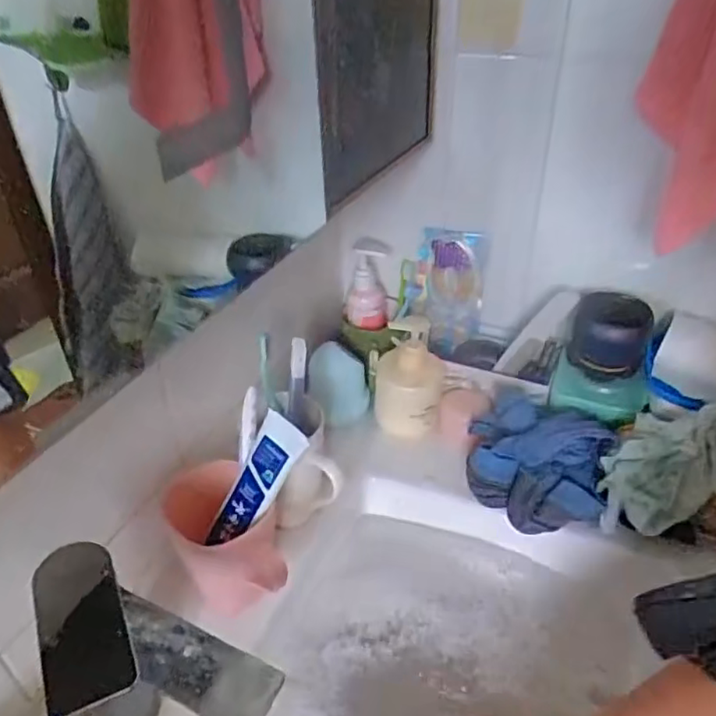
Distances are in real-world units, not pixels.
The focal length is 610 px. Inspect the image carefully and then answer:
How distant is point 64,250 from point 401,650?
0.73 metres

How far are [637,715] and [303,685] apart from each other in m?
0.27

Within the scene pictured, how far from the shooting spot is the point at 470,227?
41.90 inches

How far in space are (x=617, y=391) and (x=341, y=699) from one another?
15.81 inches

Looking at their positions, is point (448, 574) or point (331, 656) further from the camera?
point (448, 574)

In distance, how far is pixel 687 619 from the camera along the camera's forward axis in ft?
1.15

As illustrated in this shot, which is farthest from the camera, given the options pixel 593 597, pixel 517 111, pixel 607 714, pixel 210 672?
pixel 517 111

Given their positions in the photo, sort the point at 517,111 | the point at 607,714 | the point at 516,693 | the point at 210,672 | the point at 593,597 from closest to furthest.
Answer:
the point at 210,672, the point at 607,714, the point at 516,693, the point at 593,597, the point at 517,111

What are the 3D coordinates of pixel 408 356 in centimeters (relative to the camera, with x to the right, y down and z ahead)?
(5.4, -0.1, 65.8)

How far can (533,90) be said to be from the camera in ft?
2.35

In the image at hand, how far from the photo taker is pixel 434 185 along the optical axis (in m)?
0.93

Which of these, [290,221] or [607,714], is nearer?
[607,714]

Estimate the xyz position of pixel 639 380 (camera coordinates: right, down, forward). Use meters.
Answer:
(0.290, 0.023, 0.631)

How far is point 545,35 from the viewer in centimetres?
60.1

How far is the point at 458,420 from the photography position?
27.48 inches

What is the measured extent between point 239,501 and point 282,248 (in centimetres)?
37.8

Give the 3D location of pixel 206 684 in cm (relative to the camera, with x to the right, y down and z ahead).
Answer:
(-8.8, 18.9, 35.5)

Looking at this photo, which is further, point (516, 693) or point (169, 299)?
point (169, 299)

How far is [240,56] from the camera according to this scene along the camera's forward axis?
651mm

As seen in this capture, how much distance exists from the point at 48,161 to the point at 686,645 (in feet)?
3.15

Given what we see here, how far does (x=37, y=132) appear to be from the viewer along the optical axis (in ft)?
2.91

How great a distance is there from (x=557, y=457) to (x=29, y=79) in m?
0.83

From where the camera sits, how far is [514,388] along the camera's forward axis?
696 millimetres
